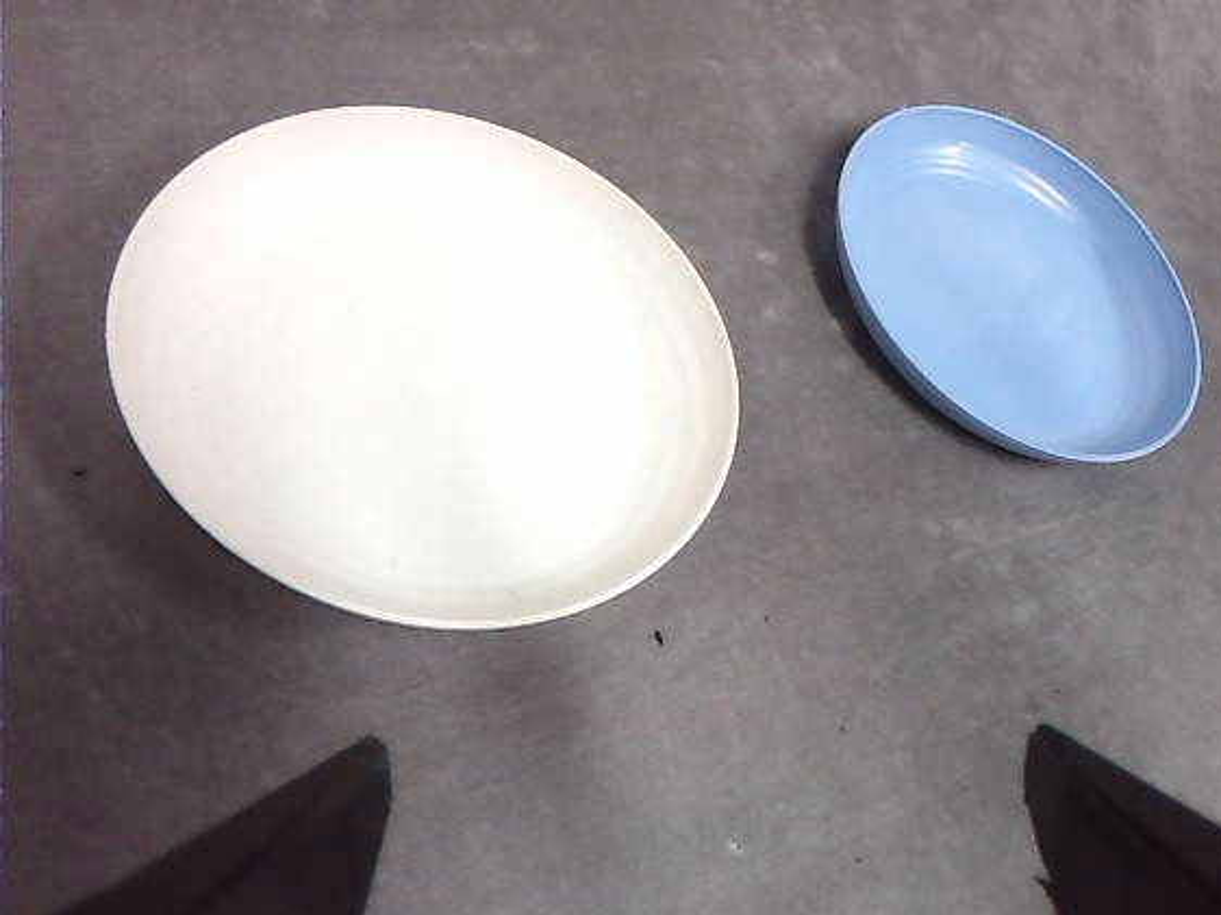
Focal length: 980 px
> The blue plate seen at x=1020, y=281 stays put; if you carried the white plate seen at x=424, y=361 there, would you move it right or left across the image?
right
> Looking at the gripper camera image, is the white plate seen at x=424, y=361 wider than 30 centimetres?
no
